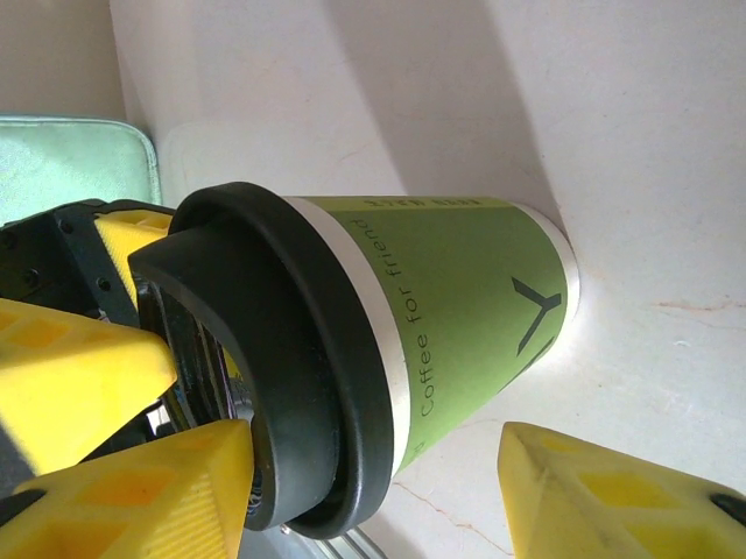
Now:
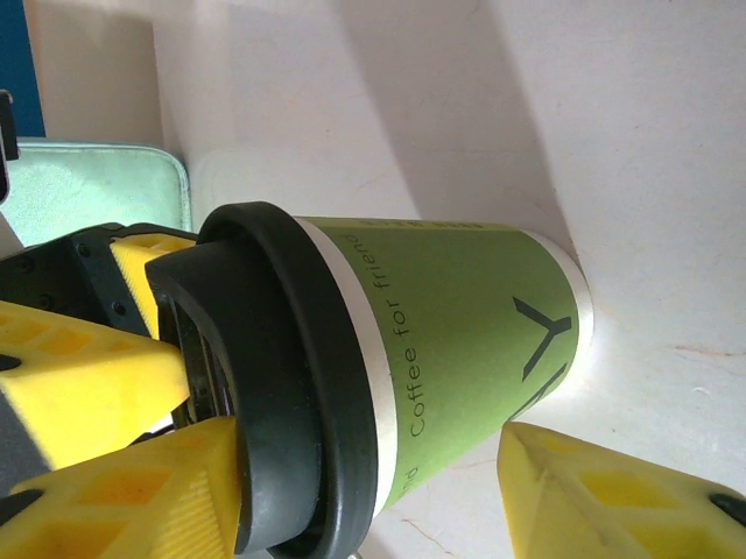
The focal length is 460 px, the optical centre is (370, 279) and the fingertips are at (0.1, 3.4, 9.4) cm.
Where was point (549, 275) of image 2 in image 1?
[542, 252]
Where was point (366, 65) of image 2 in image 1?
[346, 32]
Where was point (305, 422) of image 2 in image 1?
[325, 413]
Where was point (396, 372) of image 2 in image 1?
[410, 358]
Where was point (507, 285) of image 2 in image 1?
[506, 266]
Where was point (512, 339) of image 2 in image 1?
[510, 318]
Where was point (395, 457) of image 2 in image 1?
[407, 436]
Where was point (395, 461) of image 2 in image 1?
[407, 440]
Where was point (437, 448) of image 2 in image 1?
[441, 423]
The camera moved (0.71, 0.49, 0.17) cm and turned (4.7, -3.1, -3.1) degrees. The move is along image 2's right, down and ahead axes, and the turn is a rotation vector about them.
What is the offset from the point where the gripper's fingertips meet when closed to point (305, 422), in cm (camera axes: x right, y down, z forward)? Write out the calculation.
Same point in image 1: (325, 413)
Lens distortion: small
With the camera's turn undone = (325, 413) rotated by (-4.7, 3.1, 3.1) degrees = (341, 452)
Shift in x = 341 - 305 = 36 px
Pixels from centre = 341 - 370 = -29 px
Depth = (focal length * move right - pixels from centre * move ahead) / shift = (460 * 0.71 - (-29) * 0.17) / 36 = (326.6 - (-4.93)) / 36 = 331.53 / 36 = 9.2 cm
Right of the camera = (x - centre x) * depth / focal length = (305 - 370) * 9.2 / 460 = -1.3 cm
Down from the camera = (y - centre y) * depth / focal length = (422 - 279) * 9.2 / 460 = 2.9 cm
From the fingertips = (right, down, depth) - fingertips = (-1.3, 2.9, 9.2) - (0.1, 3.4, 9.4) = (-1.4, -0.5, -0.2) cm
Between the fingers? yes
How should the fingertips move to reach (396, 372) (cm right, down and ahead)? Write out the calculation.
Same point in image 1: (410, 358)
Lens distortion: small
With the camera's turn undone = (410, 358) rotated by (-4.7, 3.1, 3.1) degrees = (431, 401)
Shift in x = 431 - 396 = 35 px
Pixels from centre = 431 - 370 = 61 px
Depth = (focal length * move right - pixels from centre * move ahead) / shift = (460 * 0.71 - 61 * 0.17) / 35 = (326.6 - 10.37) / 35 = 316.23 / 35 = 9.0 cm
Right of the camera = (x - centre x) * depth / focal length = (396 - 370) * 9.0 / 460 = 0.5 cm
Down from the camera = (y - centre y) * depth / focal length = (372 - 279) * 9.0 / 460 = 1.8 cm
From the fingertips = (right, down, depth) - fingertips = (0.5, 1.8, 9.0) - (0.1, 3.4, 9.4) = (0.4, -1.6, -0.4) cm
Between the fingers? maybe
